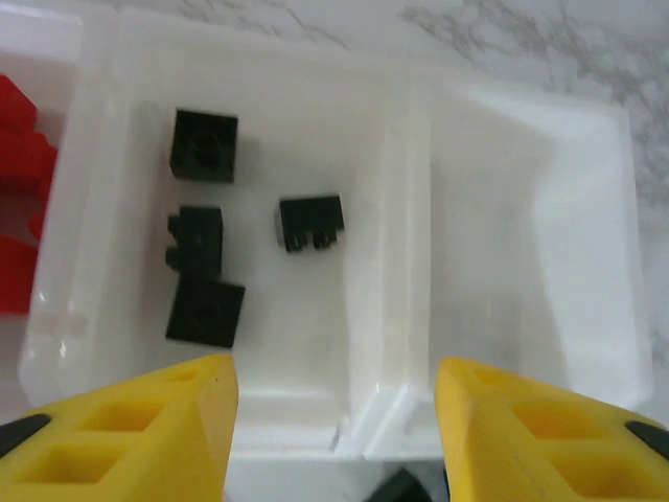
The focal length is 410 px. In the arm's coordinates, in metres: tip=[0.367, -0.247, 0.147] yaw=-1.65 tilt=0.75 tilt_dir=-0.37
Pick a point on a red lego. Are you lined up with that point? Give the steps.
Red lego: at (17, 255)
Spot straight below the gripper: (275, 350)
Gap right in the picture ≈ -0.118 m
Gap up in the picture ≈ 0.041 m
Picture right, in the arm's axes = (cos(yaw), sin(yaw)) = (cos(-1.65), sin(-1.65)) = (-0.079, -0.997)
Picture up, in the arm's axes = (-sin(yaw), cos(yaw)) = (0.997, -0.079)
Move = gap right × picture right + gap up × picture up = -0.118 × (-0.079, -0.997) + 0.041 × (0.997, -0.079) = (0.050, 0.114) m
New position = tip + move = (0.367, -0.247) + (0.050, 0.114) = (0.417, -0.133) m
Distance to move = √(0.050² + 0.114²) = 0.124 m
Lined up (within 0.02 m)? 0.124 ≥ 0.02, so no
